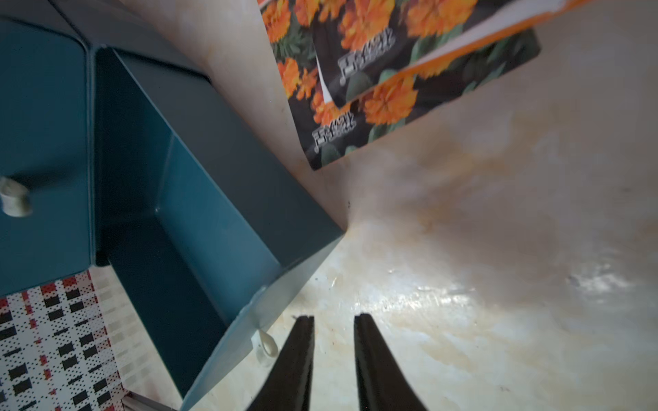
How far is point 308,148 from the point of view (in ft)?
0.47

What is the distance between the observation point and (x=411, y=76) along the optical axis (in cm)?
10.9

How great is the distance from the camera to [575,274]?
0.319ft

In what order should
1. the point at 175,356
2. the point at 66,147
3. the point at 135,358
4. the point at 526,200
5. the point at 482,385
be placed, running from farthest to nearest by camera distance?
the point at 135,358
the point at 175,356
the point at 66,147
the point at 482,385
the point at 526,200

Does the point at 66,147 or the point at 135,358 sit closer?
the point at 66,147

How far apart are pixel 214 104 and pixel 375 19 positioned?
0.419 feet

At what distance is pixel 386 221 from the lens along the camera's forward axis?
138mm

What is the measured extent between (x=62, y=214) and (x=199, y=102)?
5.03 inches

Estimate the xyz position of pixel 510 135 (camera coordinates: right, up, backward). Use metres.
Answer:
(0.079, 0.027, -0.101)

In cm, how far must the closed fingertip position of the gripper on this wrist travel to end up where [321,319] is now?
8.9

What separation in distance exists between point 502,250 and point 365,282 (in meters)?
0.08

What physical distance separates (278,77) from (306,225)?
101mm

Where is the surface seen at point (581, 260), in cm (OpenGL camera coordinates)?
(10.4, -2.3, -9.6)

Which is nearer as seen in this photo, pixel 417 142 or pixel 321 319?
pixel 417 142

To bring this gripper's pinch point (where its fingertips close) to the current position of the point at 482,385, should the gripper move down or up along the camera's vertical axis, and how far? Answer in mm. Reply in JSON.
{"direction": "down", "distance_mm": 41}

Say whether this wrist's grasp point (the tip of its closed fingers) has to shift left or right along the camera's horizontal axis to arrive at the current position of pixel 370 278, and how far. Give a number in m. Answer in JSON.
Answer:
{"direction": "right", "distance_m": 0.026}

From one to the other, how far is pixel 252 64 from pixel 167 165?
152 mm

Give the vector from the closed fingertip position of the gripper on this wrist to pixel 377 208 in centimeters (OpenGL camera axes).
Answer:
(2.8, 4.7, -4.5)

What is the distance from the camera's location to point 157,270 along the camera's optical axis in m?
0.25

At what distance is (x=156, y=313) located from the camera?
0.22 metres

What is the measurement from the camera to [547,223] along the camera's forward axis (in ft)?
0.33

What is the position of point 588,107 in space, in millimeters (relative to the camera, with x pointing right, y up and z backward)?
(98, 33, -87)

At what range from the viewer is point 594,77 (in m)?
0.09

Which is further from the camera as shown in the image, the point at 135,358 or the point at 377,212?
the point at 135,358

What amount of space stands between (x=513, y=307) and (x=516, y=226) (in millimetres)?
37

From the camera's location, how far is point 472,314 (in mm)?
121

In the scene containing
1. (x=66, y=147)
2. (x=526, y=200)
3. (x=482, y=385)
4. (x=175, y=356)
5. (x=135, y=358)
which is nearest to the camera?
(x=526, y=200)
